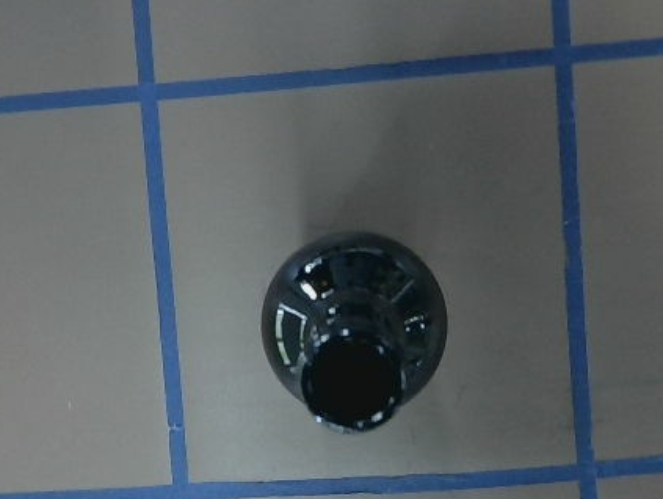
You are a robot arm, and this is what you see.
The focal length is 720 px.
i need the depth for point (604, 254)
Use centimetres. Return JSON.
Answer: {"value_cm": 42.4}
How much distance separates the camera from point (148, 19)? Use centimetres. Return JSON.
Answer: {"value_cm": 42.6}
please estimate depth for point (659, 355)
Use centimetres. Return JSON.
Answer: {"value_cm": 42.4}
